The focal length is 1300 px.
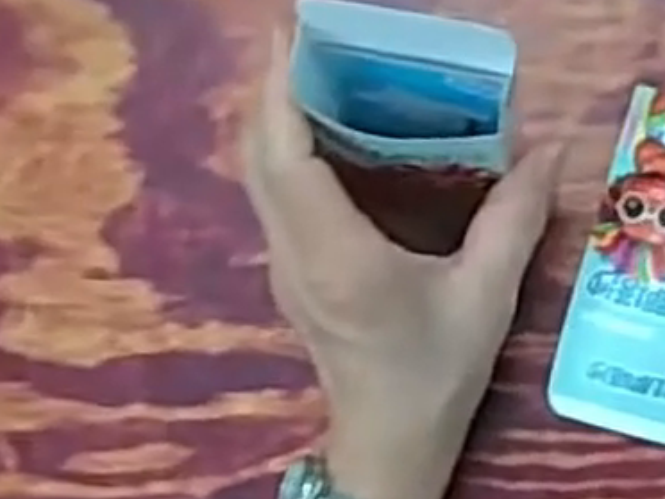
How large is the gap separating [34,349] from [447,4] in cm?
20.6

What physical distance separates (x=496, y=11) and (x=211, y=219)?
0.133 meters

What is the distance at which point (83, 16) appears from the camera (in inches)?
20.30

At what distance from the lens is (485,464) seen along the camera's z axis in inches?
18.67

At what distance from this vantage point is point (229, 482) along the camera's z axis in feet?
1.623

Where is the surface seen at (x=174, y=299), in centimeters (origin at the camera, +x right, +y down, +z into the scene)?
(-5.9, 1.9, 50.2)

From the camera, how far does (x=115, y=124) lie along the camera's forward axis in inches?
20.15

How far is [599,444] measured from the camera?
1.518 ft

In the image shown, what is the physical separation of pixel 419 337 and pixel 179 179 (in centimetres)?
13.1

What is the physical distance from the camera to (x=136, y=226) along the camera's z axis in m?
0.504

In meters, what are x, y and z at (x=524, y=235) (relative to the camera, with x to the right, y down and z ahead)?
(0.063, -0.005, 0.424)

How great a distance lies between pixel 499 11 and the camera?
1.600 feet

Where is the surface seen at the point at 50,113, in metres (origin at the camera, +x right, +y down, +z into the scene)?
(-0.108, -0.053, 0.517)

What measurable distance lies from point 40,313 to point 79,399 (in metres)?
0.036

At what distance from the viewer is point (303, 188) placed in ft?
1.322

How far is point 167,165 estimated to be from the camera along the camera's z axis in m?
0.502
